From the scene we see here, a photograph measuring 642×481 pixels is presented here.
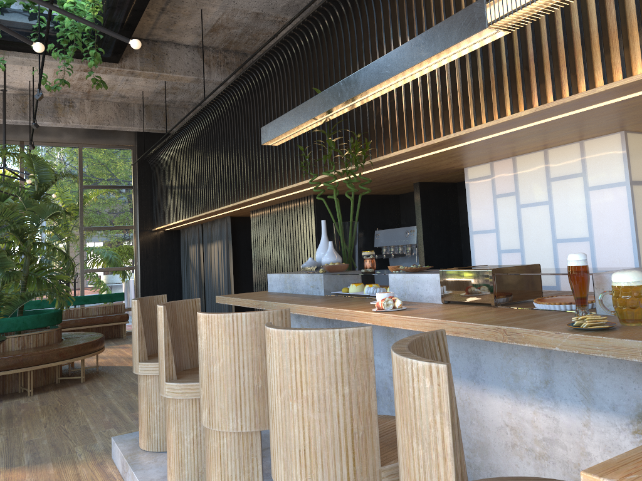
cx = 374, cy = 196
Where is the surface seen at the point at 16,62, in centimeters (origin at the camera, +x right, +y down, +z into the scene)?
(-449, -167, 698)

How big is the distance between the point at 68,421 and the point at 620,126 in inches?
203

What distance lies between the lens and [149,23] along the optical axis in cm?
719

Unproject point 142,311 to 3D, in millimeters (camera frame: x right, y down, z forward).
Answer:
(-1611, 804, 3867)

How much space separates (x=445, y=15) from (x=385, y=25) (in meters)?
0.74

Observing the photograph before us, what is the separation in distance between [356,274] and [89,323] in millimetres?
8455

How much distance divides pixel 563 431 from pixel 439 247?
3778 mm

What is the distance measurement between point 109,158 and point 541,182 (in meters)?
9.54

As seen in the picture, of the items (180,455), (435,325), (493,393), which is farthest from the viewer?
(180,455)

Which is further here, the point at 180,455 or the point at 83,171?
the point at 83,171

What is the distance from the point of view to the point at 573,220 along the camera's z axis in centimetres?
406

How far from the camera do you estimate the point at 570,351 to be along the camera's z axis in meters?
1.68

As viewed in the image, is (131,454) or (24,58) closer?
(131,454)

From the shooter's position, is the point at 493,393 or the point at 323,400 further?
the point at 493,393

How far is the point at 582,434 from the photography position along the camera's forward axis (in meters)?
2.11

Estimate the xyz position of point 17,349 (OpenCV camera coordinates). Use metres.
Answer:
(-4.10, 1.76, 6.40)

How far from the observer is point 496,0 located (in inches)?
98.5

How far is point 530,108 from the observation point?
3118mm

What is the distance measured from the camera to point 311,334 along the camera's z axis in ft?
5.39

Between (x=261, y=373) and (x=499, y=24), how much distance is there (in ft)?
6.06

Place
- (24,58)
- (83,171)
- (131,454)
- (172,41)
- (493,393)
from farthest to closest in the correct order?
(83,171) → (172,41) → (24,58) → (131,454) → (493,393)

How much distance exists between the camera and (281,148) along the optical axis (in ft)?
19.7

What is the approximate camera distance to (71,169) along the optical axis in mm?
10782
